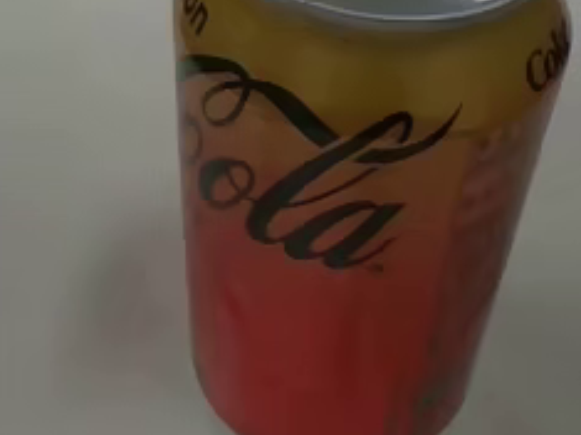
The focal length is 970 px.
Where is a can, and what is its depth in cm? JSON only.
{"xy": [369, 144], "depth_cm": 14.5}
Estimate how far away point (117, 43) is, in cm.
31.9
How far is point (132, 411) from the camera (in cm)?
22.1
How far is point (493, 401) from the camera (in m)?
0.230
